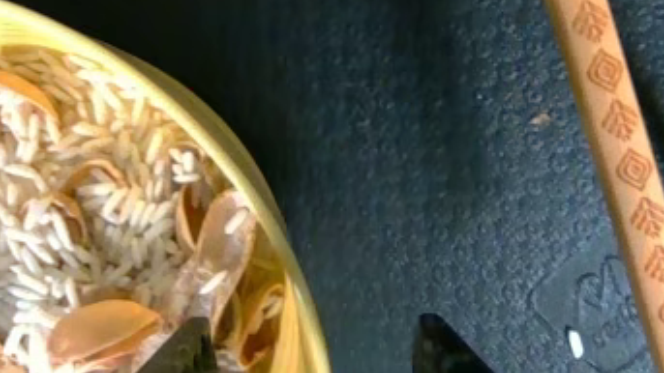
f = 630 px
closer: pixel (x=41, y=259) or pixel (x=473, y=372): pixel (x=473, y=372)
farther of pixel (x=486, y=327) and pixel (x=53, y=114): pixel (x=486, y=327)
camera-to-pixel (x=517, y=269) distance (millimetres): 132
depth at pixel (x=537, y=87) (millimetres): 121
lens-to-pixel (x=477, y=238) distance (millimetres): 131
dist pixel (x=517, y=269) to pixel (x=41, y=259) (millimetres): 93
